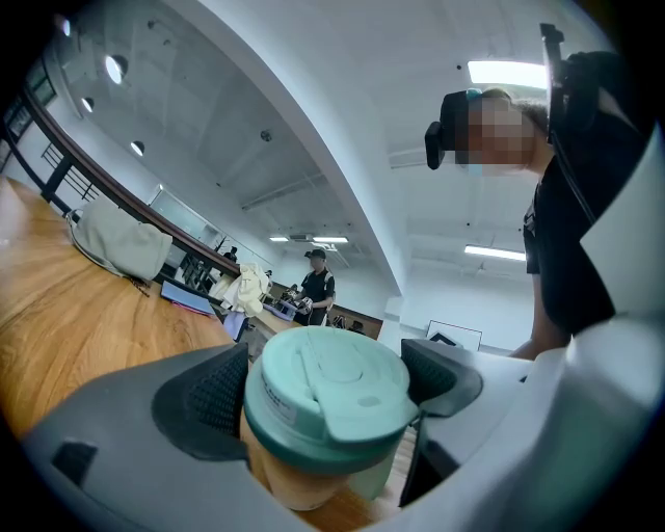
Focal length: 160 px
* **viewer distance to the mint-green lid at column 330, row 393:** 5 centimeters
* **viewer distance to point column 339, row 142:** 124 centimeters
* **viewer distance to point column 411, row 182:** 235 centimeters
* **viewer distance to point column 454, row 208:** 237 centimeters
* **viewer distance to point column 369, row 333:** 384 centimeters
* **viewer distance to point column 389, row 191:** 224 centimeters
